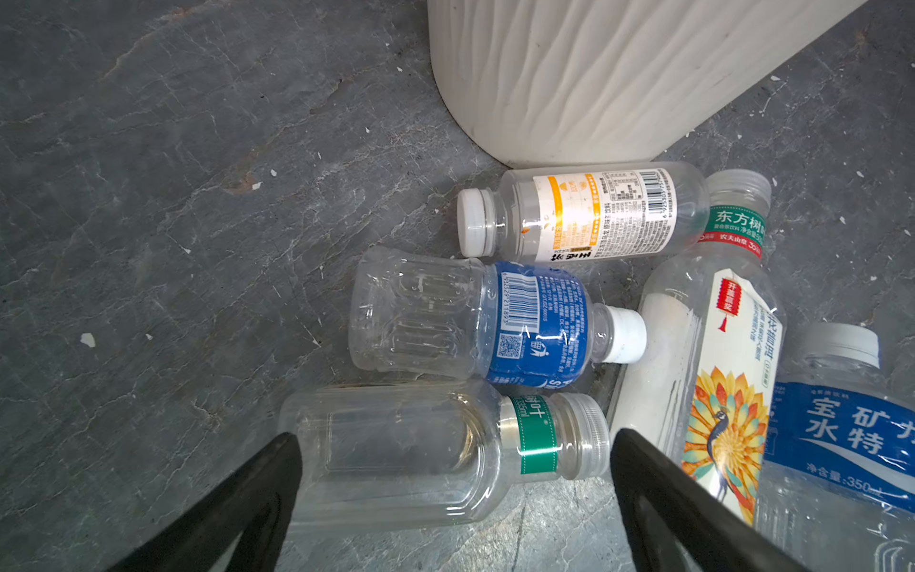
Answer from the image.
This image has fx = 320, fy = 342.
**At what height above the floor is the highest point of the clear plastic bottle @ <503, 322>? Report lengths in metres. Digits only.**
0.065

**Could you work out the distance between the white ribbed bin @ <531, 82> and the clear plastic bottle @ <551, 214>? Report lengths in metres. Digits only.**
0.065

